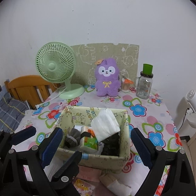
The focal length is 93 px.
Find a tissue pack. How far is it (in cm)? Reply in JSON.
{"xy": [89, 141], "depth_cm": 24.2}
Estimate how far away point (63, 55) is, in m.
0.346
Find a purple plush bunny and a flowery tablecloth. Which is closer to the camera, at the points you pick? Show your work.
Purple plush bunny: pixel (107, 78), depth ≈ 47.3 cm
Flowery tablecloth: pixel (142, 119), depth ≈ 35.4 cm
Compare the depths: 35.4 < 47.3
Answer: flowery tablecloth
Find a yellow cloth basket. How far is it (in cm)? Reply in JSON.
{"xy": [125, 125], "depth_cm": 22.8}
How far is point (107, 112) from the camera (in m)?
0.245
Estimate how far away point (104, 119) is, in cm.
24.3
